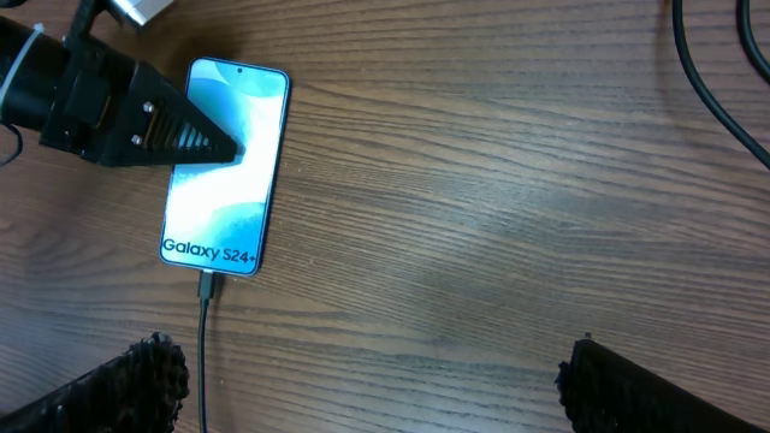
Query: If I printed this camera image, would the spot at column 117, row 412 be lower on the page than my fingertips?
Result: yes
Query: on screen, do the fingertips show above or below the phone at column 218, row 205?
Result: below
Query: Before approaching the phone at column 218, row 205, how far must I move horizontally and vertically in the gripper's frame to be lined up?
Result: 12.5 cm to the left and 4.5 cm down
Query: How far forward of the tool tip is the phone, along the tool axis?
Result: 19.9 cm
